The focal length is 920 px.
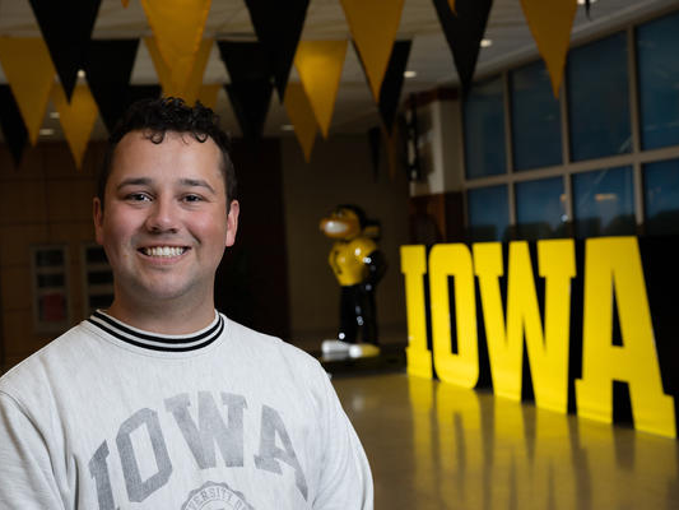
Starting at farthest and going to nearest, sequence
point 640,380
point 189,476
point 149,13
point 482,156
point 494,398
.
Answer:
point 482,156, point 494,398, point 640,380, point 149,13, point 189,476

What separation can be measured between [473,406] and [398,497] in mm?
2564

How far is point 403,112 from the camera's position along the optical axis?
10.9m

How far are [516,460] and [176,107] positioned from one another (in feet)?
13.4

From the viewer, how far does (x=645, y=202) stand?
281 inches

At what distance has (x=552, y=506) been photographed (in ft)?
13.2

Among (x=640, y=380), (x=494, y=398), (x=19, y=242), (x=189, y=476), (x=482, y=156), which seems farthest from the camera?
(x=19, y=242)

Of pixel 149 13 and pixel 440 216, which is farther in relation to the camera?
pixel 440 216

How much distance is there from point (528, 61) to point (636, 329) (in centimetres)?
356

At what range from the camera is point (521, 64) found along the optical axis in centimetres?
856

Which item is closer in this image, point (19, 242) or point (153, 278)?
point (153, 278)

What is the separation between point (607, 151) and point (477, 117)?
2239 millimetres

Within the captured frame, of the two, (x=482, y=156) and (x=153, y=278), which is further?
(x=482, y=156)

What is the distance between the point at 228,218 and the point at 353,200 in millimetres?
12542

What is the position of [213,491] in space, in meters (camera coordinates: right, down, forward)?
(-0.16, 0.30, 1.15)

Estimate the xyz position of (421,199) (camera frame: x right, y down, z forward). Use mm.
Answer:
(913, -621, 10268)

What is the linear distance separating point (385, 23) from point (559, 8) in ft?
2.77

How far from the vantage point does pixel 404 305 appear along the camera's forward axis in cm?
1395

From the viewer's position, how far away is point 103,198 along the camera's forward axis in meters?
1.22

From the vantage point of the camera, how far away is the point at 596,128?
7609mm

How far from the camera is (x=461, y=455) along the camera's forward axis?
508cm

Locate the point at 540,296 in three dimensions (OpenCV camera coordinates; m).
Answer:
(1.47, 0.30, 6.72)

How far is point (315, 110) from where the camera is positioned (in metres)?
6.84
